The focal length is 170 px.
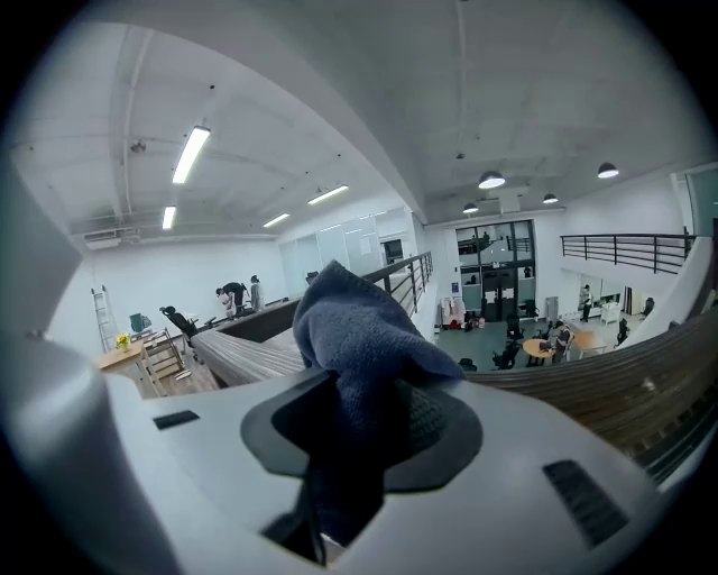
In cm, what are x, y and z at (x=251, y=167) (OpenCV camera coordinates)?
(-283.2, -304.5, 353.5)

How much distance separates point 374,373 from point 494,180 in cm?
405.5

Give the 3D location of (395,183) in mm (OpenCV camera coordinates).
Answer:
(575, -1571, 2428)

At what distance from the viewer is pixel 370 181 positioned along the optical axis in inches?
195.25

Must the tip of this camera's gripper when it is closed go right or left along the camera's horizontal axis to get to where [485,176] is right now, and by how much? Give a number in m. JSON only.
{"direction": "right", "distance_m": 2.464}

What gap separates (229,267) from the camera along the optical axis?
18.354ft

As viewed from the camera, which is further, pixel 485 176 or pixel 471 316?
pixel 471 316

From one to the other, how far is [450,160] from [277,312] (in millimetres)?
4851

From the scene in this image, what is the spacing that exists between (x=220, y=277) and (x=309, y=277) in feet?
11.656

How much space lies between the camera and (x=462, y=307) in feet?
23.661

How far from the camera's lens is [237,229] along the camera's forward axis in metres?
5.723

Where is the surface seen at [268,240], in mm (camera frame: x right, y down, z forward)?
(-4090, -1911, 7044)

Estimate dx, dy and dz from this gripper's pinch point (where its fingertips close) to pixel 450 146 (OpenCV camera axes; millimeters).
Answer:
(1950, -2957, 2664)

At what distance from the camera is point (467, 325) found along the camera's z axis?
7.177 meters

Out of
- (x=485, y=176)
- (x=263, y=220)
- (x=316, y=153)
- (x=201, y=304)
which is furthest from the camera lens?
(x=263, y=220)

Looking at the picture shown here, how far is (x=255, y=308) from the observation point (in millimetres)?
3671

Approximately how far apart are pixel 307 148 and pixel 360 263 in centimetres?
364.3

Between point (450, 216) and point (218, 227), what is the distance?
9.290 meters

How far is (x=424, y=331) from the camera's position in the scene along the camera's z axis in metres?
2.104

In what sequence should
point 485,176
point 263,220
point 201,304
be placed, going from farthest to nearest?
point 263,220 → point 201,304 → point 485,176

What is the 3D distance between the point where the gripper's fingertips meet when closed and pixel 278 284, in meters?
8.167

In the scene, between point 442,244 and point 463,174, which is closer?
point 463,174

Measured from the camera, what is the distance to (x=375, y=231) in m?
5.218

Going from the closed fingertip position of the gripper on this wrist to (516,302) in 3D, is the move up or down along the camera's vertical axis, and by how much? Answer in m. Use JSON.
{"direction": "down", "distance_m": 0.887}

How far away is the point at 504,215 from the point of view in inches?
221.73

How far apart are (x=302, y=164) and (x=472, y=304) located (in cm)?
903.4

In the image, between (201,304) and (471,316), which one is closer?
(201,304)
